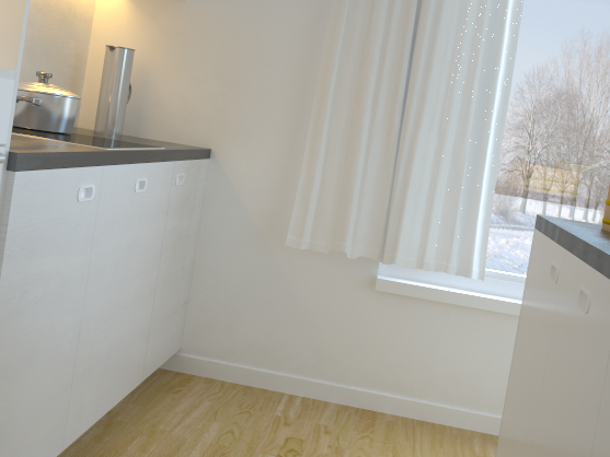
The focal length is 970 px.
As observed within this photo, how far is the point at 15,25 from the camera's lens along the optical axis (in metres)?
1.98

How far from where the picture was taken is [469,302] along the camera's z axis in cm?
389

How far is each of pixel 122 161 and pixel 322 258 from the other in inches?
54.6

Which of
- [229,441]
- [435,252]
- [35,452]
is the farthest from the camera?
[435,252]

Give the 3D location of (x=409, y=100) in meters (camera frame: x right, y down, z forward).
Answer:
(0.41, -0.50, 3.80)

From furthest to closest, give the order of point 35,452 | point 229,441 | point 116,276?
point 229,441, point 116,276, point 35,452

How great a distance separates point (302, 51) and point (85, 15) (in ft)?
2.98

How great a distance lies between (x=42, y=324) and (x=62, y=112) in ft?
3.23

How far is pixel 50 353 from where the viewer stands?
2.46m

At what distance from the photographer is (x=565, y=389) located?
2.04 m

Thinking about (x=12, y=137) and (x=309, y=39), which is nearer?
(x=12, y=137)

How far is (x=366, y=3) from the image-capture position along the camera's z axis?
3827 millimetres

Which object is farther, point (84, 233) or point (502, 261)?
point (502, 261)

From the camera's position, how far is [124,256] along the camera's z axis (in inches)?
117

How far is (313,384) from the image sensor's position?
403 centimetres

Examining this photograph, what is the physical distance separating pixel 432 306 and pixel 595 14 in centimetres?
133

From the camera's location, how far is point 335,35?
3.83m

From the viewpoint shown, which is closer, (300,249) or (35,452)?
(35,452)

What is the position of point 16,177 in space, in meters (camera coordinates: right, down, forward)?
(-0.62, -0.11, 2.04)

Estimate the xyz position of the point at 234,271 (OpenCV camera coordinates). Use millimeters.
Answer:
(-292, 179, 4036)

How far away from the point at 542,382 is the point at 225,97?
2.08 metres

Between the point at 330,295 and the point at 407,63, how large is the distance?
989 millimetres

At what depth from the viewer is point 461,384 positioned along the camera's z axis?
3973mm
